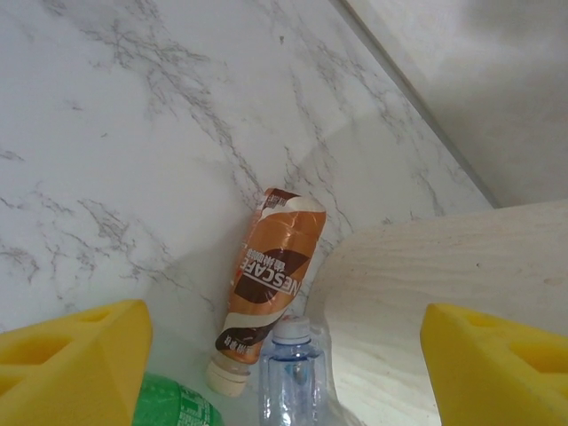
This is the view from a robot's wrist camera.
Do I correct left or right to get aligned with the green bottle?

left

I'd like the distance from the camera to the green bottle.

21.3 centimetres

